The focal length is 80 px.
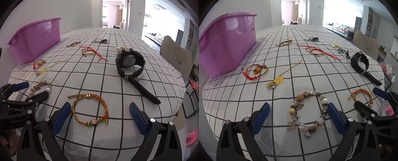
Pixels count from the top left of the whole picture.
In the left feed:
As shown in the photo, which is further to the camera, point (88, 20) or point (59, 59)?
point (88, 20)

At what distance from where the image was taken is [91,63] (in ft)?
0.66

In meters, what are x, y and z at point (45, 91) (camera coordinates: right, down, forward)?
(-0.107, 0.014, 0.122)

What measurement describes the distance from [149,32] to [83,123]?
23.470 feet

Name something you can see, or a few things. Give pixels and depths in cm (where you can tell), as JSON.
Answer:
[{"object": "braided orange cord bracelet", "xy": [90, 109]}, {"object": "black watch", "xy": [130, 64], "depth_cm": 17.1}]

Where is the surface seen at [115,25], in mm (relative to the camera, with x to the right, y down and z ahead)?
(1142, -4314, 4199)

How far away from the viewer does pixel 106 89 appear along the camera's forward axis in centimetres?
13.9

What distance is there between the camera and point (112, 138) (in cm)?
8.3

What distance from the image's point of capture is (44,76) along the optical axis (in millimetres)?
167

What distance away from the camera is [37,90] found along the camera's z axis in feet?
0.45

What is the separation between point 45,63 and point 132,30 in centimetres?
232.0

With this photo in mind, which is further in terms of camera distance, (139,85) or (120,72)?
(120,72)

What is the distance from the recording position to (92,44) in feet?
1.02

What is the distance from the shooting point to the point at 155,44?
338.1 centimetres

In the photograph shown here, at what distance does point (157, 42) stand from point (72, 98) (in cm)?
568.2

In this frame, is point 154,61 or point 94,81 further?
point 154,61

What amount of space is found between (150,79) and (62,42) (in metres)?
0.49

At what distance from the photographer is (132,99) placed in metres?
0.12
